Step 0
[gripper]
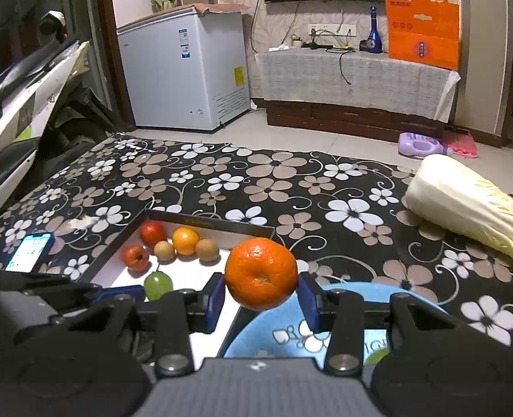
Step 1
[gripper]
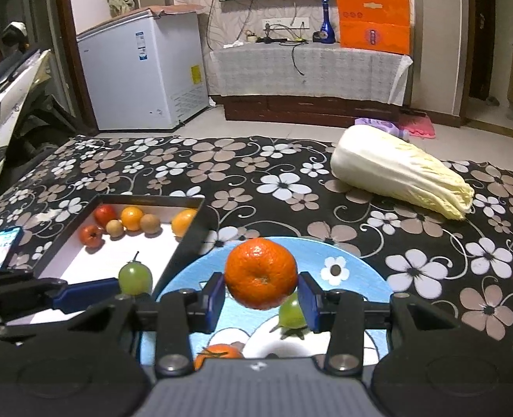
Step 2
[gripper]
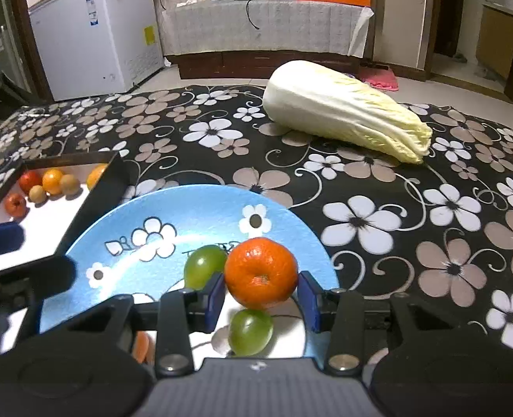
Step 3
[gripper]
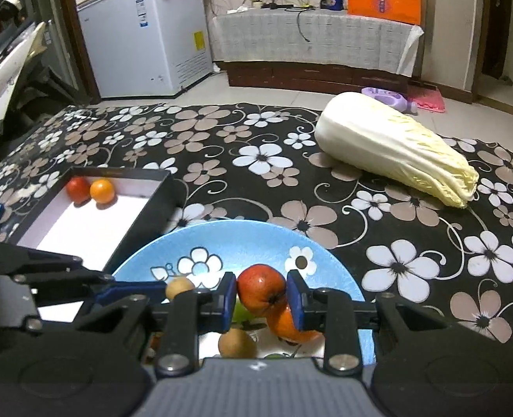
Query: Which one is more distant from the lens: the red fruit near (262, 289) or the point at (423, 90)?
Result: The point at (423, 90).
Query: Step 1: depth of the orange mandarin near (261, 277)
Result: Approx. 13.8 centimeters.
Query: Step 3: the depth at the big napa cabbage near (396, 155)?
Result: Approx. 28.2 centimeters.
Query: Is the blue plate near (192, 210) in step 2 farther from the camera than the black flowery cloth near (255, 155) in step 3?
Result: No.
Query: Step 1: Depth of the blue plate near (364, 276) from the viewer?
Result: Approx. 23.8 centimeters.
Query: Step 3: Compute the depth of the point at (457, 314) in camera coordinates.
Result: Approx. 19.0 centimeters.
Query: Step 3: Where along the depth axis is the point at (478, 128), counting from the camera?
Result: Approx. 130.6 centimeters.
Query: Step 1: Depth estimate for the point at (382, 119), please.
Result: Approx. 155.9 centimeters.
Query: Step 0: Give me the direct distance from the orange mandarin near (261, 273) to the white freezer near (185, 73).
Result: Approx. 188.2 centimeters.
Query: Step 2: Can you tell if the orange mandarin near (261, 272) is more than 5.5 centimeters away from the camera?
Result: Yes.
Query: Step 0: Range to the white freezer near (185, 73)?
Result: Approx. 171.5 centimeters.
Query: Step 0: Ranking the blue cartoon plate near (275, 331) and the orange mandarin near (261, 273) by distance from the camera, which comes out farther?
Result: The blue cartoon plate.
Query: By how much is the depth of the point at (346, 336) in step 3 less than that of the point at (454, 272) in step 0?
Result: 19.6 centimeters.
